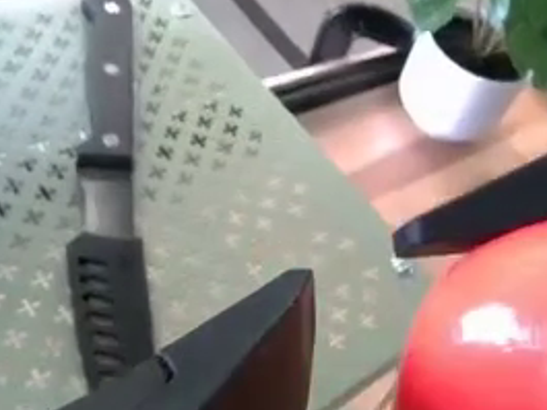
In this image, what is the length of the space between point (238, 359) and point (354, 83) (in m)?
0.510

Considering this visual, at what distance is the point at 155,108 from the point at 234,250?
76 millimetres

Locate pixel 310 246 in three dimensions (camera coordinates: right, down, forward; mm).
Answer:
(16, 16, 268)

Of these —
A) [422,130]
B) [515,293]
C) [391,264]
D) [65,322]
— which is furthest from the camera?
[422,130]

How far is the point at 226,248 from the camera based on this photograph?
259mm

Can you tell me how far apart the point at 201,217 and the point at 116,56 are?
0.273ft

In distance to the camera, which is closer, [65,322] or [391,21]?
[65,322]

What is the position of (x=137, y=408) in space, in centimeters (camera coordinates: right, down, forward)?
(-1.2, 1.9, 6.6)

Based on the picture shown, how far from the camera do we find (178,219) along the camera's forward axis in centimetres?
26.3

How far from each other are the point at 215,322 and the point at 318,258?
181 mm

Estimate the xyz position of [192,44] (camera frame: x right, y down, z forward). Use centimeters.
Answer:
(-3.7, -7.7, 33.0)

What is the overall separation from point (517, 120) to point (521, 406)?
0.574 m

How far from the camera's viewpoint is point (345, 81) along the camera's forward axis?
1.849ft

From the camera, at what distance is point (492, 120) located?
52.4 centimetres

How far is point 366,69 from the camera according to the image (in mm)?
574

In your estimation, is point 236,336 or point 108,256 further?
point 108,256

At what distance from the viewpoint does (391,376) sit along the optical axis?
0.404 meters

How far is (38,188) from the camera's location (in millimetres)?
253

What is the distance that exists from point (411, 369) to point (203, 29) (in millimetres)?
284

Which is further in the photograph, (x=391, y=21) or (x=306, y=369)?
(x=391, y=21)

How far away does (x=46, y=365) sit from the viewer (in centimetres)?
21.6

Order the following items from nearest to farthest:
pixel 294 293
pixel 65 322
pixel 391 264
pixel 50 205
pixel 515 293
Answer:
pixel 515 293 < pixel 294 293 < pixel 65 322 < pixel 50 205 < pixel 391 264

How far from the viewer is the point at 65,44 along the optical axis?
30.3 centimetres
